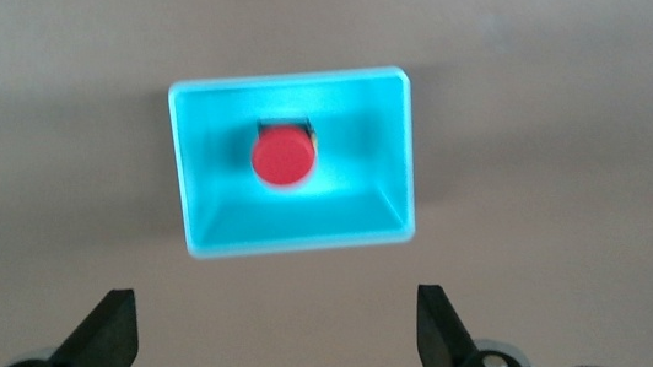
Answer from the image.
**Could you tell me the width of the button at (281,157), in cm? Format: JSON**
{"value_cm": 3.6}

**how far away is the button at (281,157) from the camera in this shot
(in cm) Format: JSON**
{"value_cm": 27.6}

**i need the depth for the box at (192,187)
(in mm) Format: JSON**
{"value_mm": 301}

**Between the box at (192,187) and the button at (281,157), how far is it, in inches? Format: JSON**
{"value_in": 2.6}

